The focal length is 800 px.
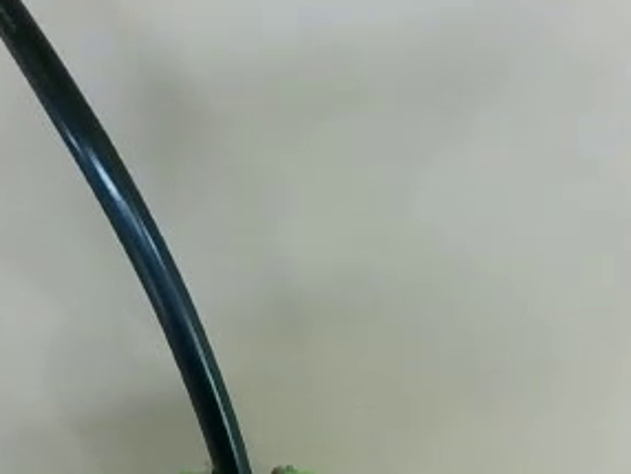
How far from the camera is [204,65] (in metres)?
0.194

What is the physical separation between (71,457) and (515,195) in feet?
0.461

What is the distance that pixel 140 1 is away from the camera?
0.190m

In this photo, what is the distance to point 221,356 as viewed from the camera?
0.682 ft

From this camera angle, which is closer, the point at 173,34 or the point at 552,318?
the point at 173,34

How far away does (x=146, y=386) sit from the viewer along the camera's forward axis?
0.208 metres

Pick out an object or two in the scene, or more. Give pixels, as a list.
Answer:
- cable (100, 175)

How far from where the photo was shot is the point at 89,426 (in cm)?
21.0

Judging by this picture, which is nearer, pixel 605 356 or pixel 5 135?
pixel 5 135

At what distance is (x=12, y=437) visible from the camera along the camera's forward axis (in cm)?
20.9

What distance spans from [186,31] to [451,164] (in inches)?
2.91

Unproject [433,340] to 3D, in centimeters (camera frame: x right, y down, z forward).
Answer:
(3.2, 2.7, 21.1)

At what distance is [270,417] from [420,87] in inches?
3.77

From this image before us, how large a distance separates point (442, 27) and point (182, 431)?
127 mm

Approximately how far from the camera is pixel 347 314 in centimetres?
20.8

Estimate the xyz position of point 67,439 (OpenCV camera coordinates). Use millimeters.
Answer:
(-69, 56, 210)

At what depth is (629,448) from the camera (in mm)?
221
